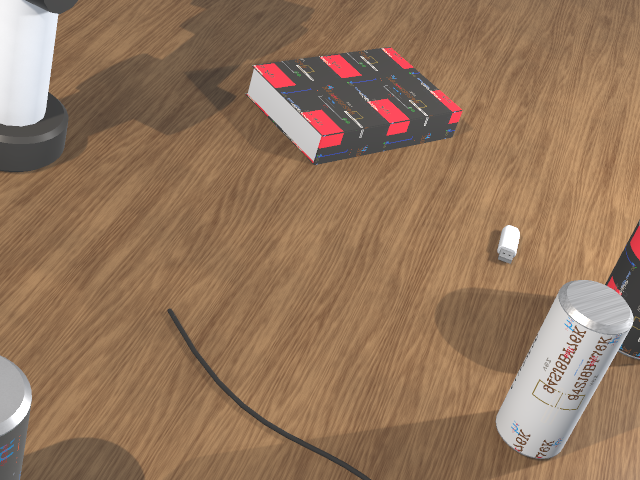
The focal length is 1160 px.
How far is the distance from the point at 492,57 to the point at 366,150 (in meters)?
0.307

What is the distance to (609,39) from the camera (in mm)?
1458

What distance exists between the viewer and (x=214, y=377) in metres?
0.821

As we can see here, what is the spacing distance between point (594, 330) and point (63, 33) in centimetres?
62.9

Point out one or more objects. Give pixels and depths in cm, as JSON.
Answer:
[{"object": "plug", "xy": [508, 243], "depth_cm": 103.1}]

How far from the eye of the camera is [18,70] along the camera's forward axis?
2.976 feet

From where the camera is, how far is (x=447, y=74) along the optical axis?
1.275 meters

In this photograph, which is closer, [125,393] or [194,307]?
[125,393]

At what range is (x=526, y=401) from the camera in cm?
81.7

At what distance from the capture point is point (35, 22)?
34.83 inches

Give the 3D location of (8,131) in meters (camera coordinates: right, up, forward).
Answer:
(-0.250, 0.087, 0.931)

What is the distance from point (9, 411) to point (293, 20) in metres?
0.772

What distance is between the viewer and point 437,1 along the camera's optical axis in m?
1.417

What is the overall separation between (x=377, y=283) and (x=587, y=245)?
23.8 cm

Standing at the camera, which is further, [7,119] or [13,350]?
[7,119]

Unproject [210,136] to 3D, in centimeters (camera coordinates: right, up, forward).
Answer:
(-10.0, 9.5, 106.2)

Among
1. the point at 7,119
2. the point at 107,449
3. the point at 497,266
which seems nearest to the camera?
the point at 107,449

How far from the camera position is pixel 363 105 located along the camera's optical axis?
3.640 ft
